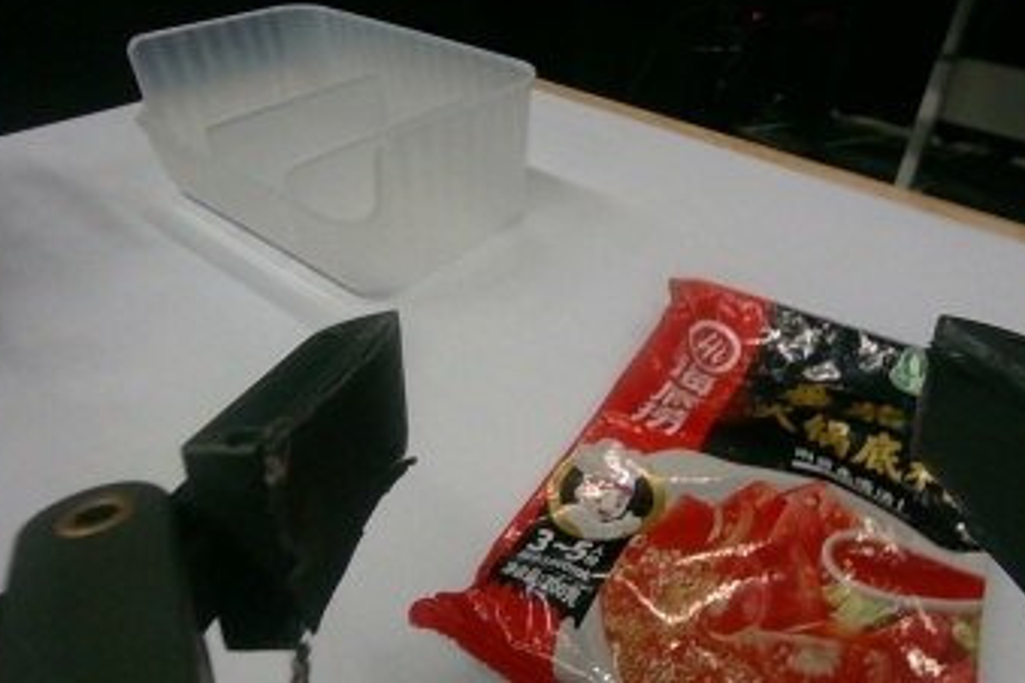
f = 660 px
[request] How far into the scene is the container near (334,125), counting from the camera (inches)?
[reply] 16.9
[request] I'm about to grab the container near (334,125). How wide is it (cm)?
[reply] 25.3
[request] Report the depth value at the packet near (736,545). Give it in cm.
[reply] 20.6
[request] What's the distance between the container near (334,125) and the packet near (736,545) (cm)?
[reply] 36.7
